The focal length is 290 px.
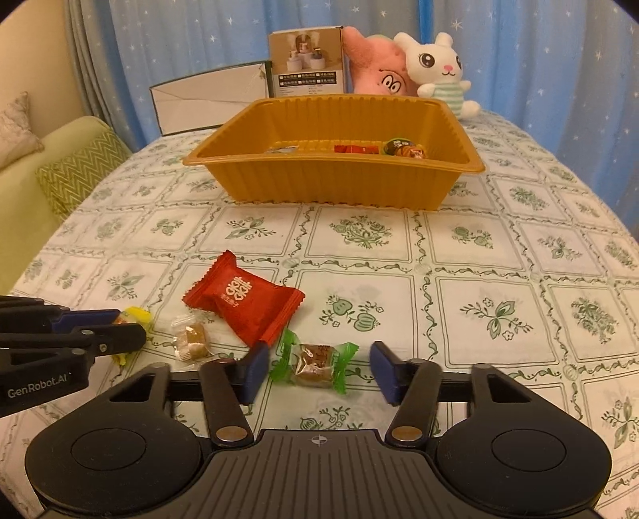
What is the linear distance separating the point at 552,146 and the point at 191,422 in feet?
3.185

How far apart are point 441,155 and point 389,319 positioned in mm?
219

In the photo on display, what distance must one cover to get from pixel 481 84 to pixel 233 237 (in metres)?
0.706

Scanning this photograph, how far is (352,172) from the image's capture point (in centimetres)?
24.1

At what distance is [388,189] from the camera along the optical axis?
0.830ft

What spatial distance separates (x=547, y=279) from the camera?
19.6 cm

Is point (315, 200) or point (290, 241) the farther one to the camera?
point (315, 200)

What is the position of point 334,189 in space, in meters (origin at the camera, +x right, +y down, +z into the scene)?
(0.015, -0.080, 0.268)

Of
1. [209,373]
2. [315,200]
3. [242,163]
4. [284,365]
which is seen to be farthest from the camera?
[315,200]

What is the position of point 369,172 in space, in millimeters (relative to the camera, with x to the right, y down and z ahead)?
(42, -87, 238)

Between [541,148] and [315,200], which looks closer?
[315,200]

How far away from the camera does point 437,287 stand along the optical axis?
0.202 meters

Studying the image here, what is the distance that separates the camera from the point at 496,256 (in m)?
0.219

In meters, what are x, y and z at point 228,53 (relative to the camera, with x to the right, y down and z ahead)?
(-0.287, -0.712, 0.727)

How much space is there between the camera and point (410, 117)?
13.84 inches

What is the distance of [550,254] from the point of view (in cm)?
21.4

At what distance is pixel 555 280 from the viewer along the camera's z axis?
19.4 cm

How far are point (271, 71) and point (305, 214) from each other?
1.278ft

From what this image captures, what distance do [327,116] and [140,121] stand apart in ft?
3.894

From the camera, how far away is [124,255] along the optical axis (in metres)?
0.263

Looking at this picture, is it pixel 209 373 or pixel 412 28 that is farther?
pixel 412 28

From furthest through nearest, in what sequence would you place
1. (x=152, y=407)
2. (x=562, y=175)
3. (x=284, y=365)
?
(x=562, y=175)
(x=284, y=365)
(x=152, y=407)

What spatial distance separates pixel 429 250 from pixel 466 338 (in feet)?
0.280
